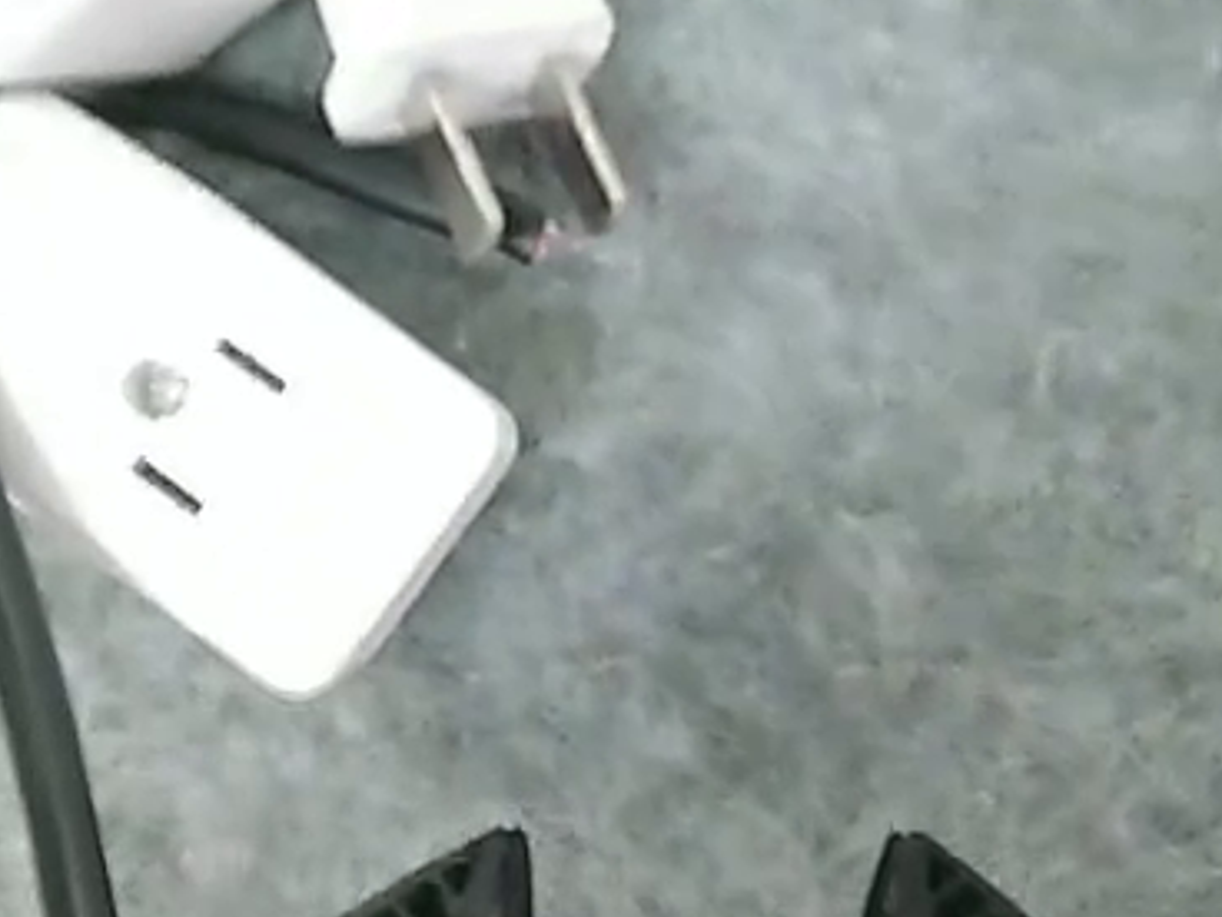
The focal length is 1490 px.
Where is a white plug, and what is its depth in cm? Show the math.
Position in the image: (263, 453)
Opposite edges: (42, 520), (254, 226)
Size in pixels = √((254 − 42)² + (520 − 226)²) = 362 px
Real size ≈ 3.0 cm
Depth = focal length × real size ÷ size in pixels = 1490 × 3.0 ÷ 362 = 12.3 cm
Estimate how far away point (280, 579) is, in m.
0.124
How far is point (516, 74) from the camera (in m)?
0.131
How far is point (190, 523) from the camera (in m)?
0.124
